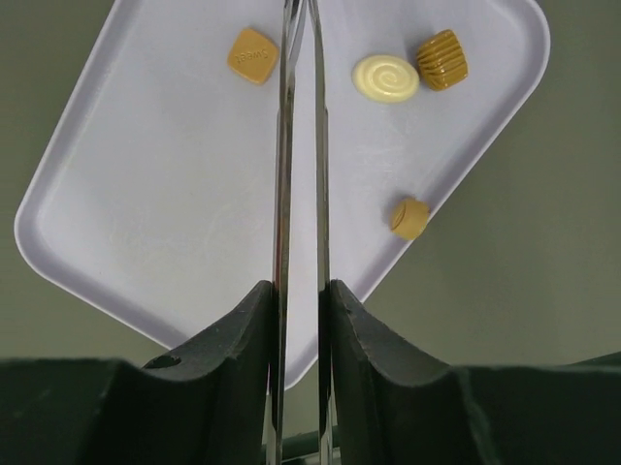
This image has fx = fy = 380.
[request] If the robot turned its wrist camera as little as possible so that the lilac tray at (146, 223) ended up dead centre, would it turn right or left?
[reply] Left.
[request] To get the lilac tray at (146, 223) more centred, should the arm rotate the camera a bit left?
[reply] Yes.
